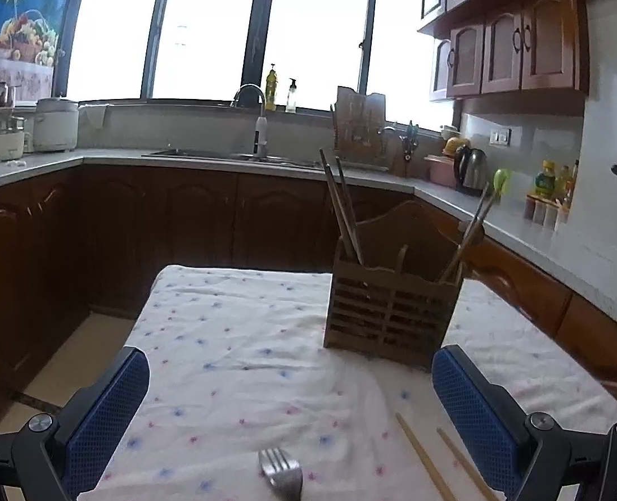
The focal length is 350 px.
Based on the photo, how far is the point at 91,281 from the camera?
4.539 ft

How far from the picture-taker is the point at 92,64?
1630 mm

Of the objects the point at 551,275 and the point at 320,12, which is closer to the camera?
the point at 551,275

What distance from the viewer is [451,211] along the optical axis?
42.24 inches

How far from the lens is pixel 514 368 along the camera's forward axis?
369 millimetres

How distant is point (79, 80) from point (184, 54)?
2.224ft

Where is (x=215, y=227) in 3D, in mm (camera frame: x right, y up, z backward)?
(-355, 88, -1346)

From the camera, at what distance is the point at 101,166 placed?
4.045 ft

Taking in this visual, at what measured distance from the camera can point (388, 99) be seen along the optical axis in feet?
5.593

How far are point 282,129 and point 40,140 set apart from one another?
1.147 m

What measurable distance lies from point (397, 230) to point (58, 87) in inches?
80.89

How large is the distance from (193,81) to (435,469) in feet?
6.734

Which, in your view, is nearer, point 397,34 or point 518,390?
point 518,390

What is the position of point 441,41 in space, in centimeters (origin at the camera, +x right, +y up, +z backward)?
(72.9, 110.7, -158.6)

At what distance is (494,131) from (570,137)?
1.604 feet

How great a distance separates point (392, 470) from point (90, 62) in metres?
2.330

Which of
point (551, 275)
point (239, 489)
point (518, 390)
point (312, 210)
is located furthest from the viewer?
point (312, 210)

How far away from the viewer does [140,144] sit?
5.017ft

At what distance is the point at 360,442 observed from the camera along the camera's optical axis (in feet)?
0.860

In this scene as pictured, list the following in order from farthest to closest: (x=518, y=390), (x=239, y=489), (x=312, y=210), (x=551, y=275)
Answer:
1. (x=312, y=210)
2. (x=551, y=275)
3. (x=518, y=390)
4. (x=239, y=489)

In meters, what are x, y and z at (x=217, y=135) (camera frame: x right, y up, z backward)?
(-0.452, 0.580, -1.707)

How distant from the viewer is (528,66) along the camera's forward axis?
1.021m
